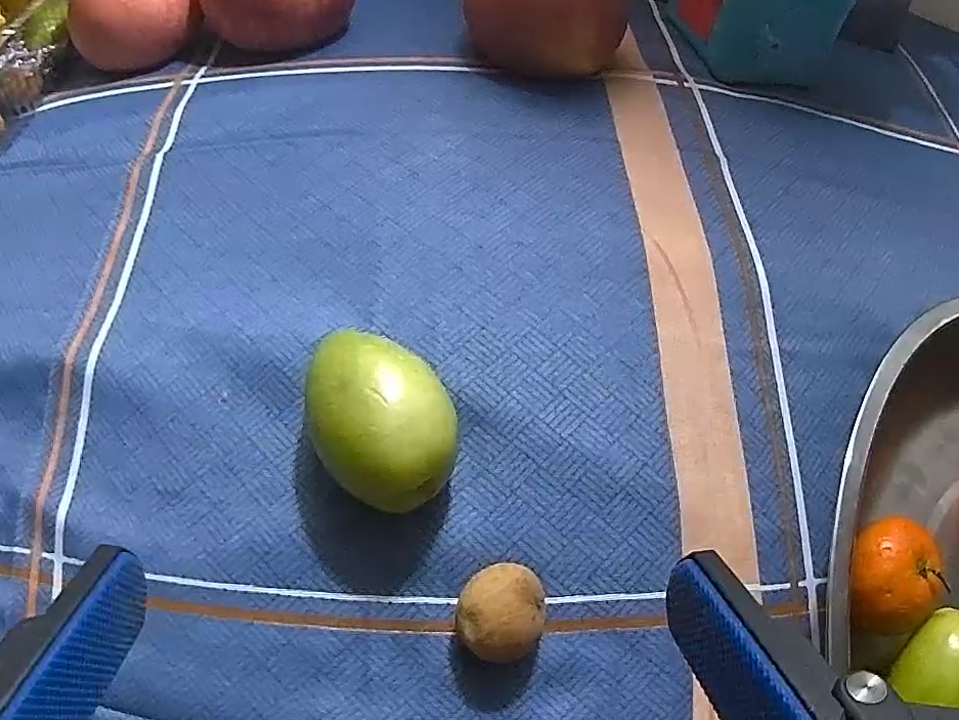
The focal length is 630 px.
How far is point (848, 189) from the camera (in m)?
0.22
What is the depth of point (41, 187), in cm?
24.8
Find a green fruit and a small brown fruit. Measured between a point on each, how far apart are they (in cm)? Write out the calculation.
Green fruit: pixel (381, 419), depth ≈ 15.7 cm
Small brown fruit: pixel (500, 603), depth ≈ 14.6 cm
Difference across the image ≈ 5.4 cm
Depth difference = 15.7 − 14.6 = 1.1 cm
Straight-line distance = √(difference across the image² + depth difference²) = √(5.4² + 1.1²) = 5.5 cm
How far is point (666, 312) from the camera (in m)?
0.20
